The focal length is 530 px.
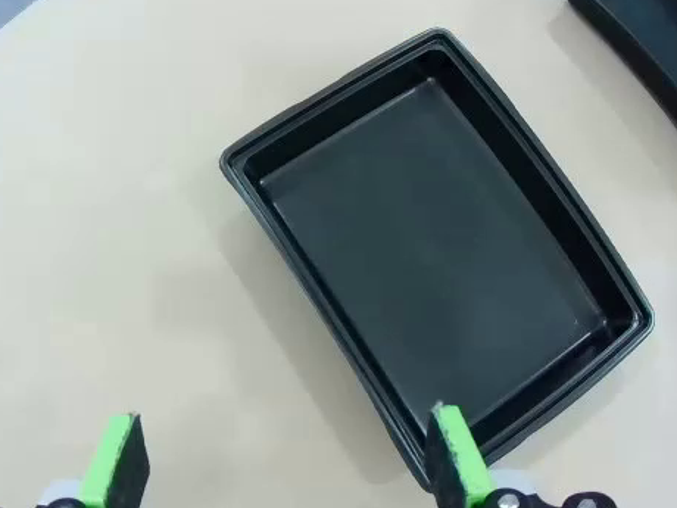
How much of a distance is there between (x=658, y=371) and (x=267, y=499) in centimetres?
22.2

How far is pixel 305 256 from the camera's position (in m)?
0.26

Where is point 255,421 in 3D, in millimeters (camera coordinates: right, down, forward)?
(-41, 84, 254)

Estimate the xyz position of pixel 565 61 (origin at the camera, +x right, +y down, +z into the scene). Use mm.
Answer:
(140, -116, 289)

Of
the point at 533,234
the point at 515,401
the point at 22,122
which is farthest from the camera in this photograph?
the point at 22,122

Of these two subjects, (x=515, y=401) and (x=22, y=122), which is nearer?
(x=515, y=401)

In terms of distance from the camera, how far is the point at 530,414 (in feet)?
0.74

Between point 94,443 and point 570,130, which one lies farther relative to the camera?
point 570,130

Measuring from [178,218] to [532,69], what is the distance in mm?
220

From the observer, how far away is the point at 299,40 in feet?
0.96

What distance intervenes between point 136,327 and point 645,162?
11.97 inches

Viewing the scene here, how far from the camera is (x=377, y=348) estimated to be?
0.26m

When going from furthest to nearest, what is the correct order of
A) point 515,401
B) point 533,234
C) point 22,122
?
point 22,122 > point 533,234 > point 515,401

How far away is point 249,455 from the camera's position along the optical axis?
9.87 inches

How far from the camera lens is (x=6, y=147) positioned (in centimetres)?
28.6

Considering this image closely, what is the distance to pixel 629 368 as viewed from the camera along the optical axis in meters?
0.26

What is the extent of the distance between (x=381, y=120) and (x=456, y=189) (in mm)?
55

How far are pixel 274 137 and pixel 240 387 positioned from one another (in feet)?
0.41

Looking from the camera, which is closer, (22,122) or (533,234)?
(533,234)

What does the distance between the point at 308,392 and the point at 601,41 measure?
275 millimetres

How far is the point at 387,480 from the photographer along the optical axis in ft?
0.81

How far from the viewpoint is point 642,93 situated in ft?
0.93

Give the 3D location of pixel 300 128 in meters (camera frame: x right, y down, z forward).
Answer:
(-0.018, -0.062, 0.259)
